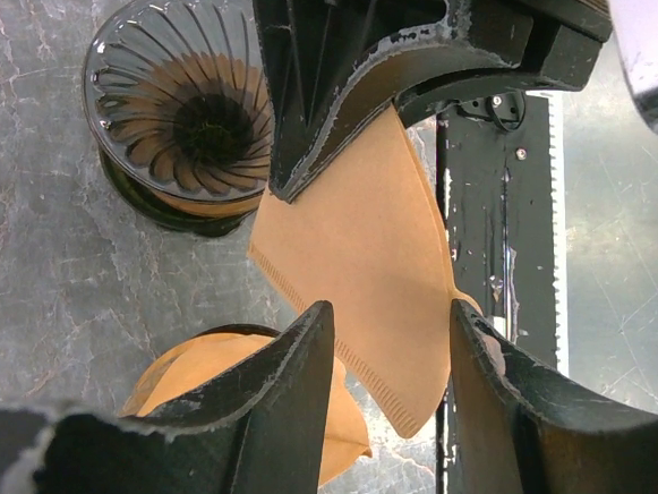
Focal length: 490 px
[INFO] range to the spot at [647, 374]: 45.0 centimetres
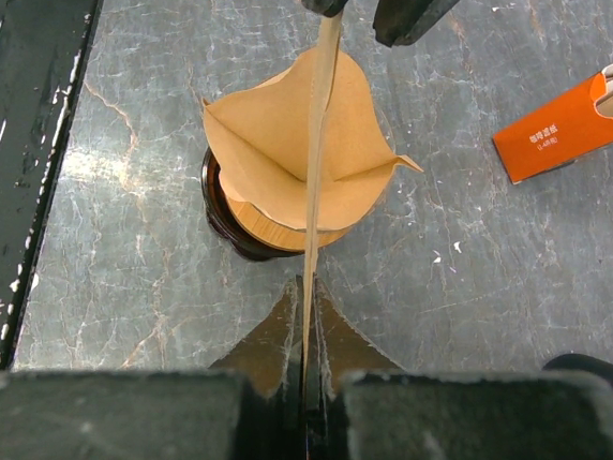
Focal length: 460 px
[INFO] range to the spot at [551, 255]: 45.8 centimetres
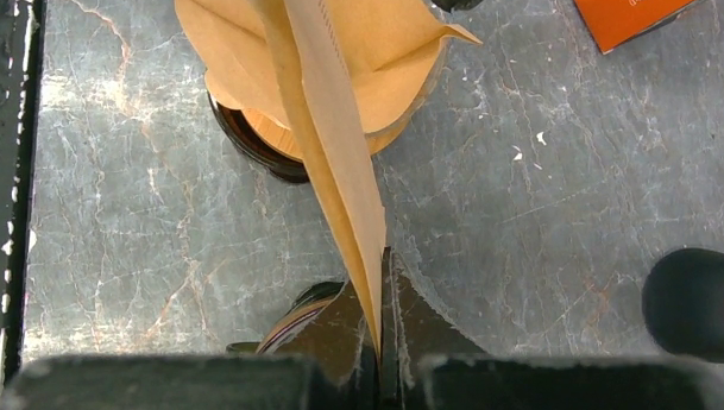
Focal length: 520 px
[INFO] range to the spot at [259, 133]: 26.5 centimetres
